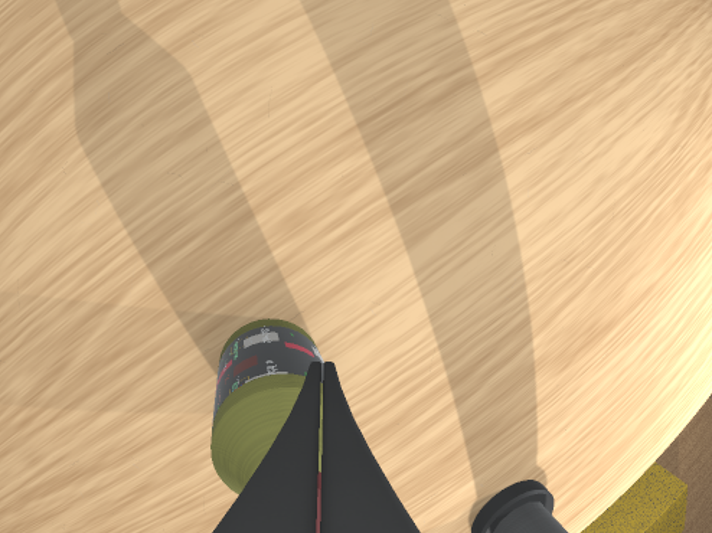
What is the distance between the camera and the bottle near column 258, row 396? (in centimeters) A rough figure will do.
17 cm from the camera.
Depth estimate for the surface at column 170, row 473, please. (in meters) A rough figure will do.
It's about 0.27 m away.
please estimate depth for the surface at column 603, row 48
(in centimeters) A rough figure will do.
Maybe 30 cm.
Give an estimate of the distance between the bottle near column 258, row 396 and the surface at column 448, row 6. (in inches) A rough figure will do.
11 in or so.
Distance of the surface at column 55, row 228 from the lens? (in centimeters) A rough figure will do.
That's 22 cm.
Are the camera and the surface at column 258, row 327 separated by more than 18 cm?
yes
